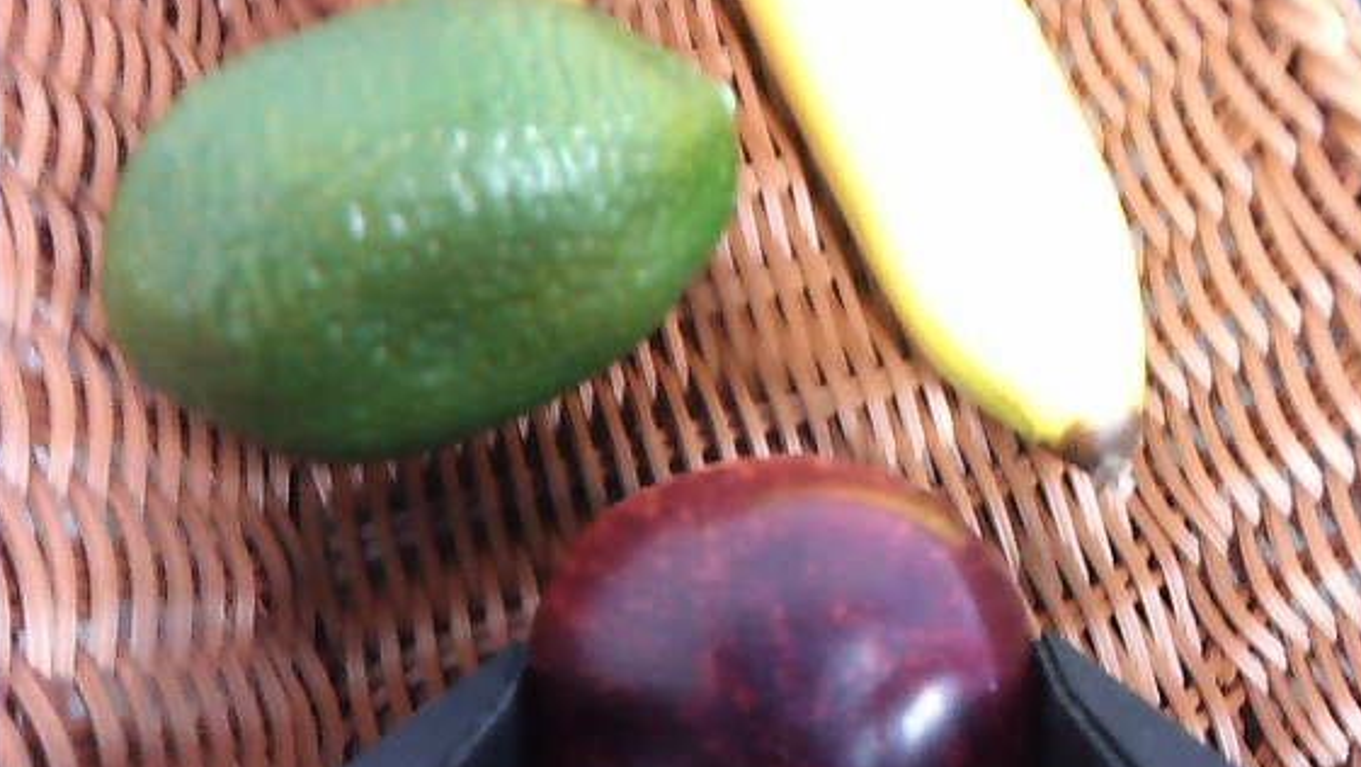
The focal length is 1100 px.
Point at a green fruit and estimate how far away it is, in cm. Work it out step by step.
Position in the image: (418, 214)
Opposite edges: (116, 339), (730, 97)
Size in the image = sqrt((730 - 116)^2 + (339 - 97)^2) = 660 px
True size ≈ 8.8 cm
Depth = focal length * true size / size in the image = 1100 * 8.8 / 660 = 14.7 cm
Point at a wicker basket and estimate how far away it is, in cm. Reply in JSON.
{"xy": [1354, 428], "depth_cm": 15.1}
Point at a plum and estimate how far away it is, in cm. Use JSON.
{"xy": [782, 719], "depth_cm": 9.8}
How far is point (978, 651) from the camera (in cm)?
10.5
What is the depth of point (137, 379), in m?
0.15
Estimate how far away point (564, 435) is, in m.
0.18
